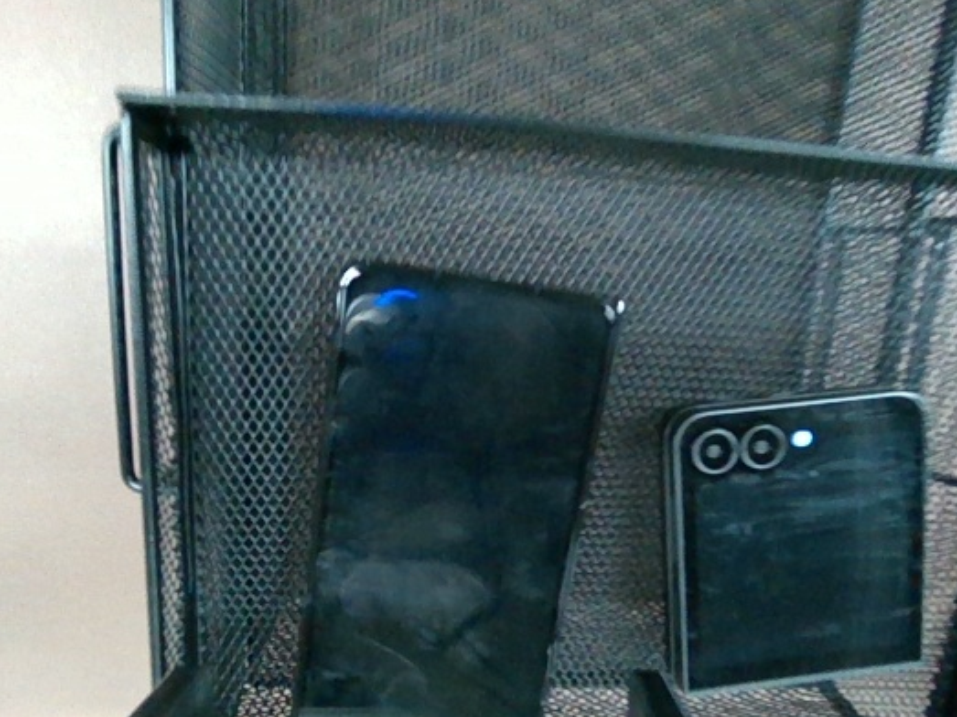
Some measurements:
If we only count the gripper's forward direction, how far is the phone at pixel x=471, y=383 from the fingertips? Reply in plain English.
That'd be 1.0 in.
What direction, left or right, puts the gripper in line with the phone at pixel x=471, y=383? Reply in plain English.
Right!
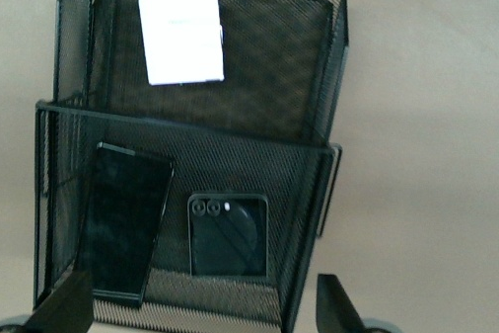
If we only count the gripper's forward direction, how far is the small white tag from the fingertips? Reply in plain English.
That'd be 8.8 in.
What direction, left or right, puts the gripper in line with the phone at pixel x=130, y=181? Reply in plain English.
Left!
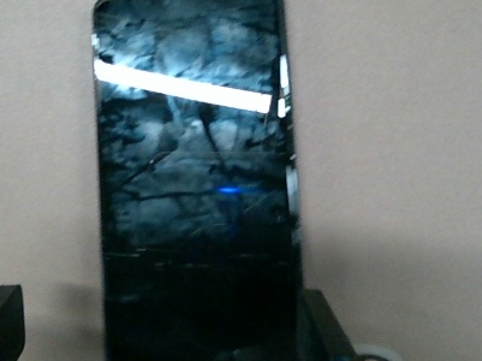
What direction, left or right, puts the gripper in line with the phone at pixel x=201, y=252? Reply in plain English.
Right!
